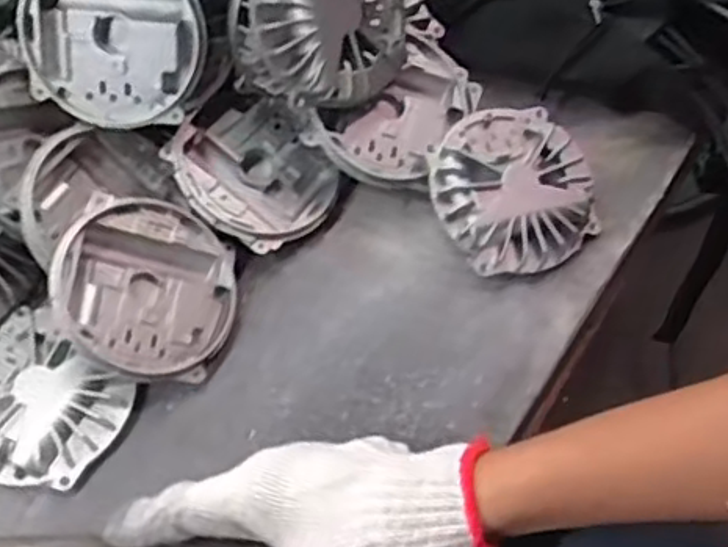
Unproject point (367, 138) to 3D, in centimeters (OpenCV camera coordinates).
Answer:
(0.2, -8.8, 57.0)

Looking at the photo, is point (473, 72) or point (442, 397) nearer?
point (442, 397)

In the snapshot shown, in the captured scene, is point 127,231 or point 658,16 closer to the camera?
point 127,231

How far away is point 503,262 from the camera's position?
0.556 m

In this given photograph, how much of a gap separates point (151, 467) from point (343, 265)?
17.4cm

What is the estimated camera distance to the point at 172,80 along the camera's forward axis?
0.549 metres

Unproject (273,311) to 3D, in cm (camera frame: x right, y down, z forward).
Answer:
(-5.8, 2.4, 56.8)

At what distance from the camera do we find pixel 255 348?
1.814ft

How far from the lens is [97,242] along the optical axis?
1.743ft

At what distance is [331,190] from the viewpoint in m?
0.600

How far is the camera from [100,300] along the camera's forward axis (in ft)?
1.699

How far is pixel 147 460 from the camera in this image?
20.49 inches

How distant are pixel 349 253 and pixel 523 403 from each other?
15.2 centimetres

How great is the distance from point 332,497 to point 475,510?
67 mm

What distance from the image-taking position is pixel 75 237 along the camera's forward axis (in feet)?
1.715

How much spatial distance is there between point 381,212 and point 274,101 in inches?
4.19

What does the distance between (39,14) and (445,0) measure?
0.296 metres

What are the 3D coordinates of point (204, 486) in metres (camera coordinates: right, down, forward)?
(-0.080, 0.106, 0.444)

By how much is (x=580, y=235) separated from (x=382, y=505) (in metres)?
0.248

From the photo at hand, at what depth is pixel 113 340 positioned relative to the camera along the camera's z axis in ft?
1.686

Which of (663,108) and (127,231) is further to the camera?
(663,108)

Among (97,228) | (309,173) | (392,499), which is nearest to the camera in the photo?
(392,499)

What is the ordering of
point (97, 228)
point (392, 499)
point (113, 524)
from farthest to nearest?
point (97, 228)
point (113, 524)
point (392, 499)
